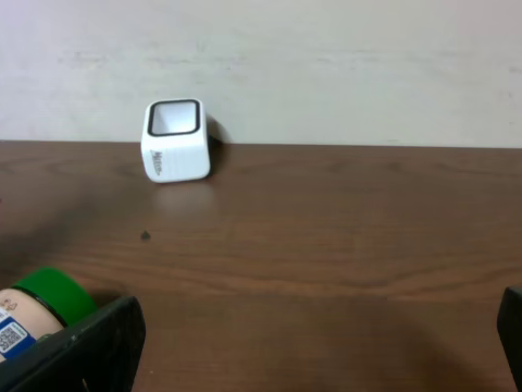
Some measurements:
Distance from the fingertips to the white barcode scanner: 433 mm.
Seen from the wrist camera, the green cap is offset from the fingertips by 177 mm left.
Along the tool axis, the green cap sits beyond the tool tip by 118 mm.
